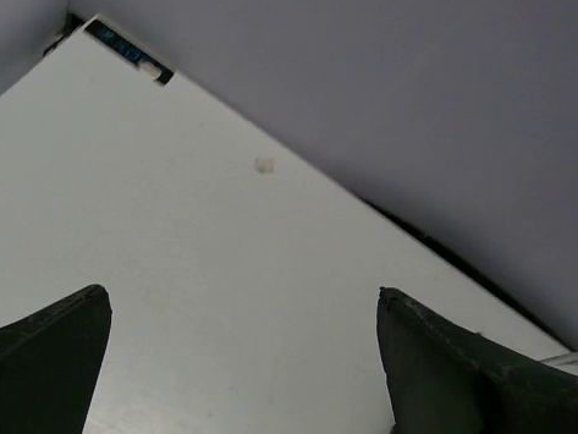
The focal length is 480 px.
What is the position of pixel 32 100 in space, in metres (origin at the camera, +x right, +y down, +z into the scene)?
(-0.256, -0.116, 0.467)

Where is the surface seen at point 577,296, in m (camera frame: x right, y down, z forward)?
(0.438, 0.122, 0.747)

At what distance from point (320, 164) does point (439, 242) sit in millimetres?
230

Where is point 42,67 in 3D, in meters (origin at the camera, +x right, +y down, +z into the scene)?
(-0.258, -0.156, 0.491)

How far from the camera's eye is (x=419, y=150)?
64.3cm

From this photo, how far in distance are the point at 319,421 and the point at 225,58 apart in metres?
0.429

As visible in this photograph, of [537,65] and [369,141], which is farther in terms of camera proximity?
[369,141]

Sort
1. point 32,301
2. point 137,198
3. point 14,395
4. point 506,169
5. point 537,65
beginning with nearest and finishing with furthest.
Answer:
point 14,395 → point 32,301 → point 137,198 → point 537,65 → point 506,169

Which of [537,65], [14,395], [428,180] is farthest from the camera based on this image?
[428,180]

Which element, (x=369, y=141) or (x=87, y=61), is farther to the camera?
(x=369, y=141)

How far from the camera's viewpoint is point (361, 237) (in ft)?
2.057

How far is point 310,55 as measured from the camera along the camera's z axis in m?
0.570

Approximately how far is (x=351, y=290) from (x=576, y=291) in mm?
398

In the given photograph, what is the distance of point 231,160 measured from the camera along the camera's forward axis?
0.570 meters

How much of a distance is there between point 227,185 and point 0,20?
0.281 m

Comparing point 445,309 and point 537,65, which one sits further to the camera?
point 445,309

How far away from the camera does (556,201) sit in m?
0.645

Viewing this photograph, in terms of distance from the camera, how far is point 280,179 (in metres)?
0.599

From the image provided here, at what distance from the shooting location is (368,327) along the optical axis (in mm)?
561

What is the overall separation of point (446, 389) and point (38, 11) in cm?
59.1

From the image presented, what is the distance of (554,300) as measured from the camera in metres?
0.768

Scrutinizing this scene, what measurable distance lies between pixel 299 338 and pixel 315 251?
11.4 centimetres

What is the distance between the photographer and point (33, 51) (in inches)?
20.58
